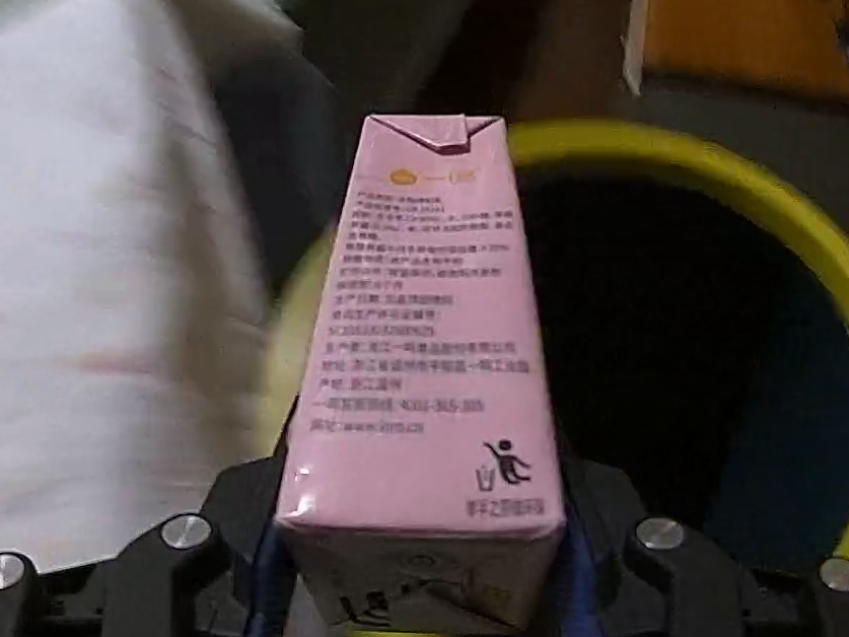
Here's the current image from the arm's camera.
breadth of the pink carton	0.038 meters
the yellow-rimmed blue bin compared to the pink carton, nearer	the pink carton
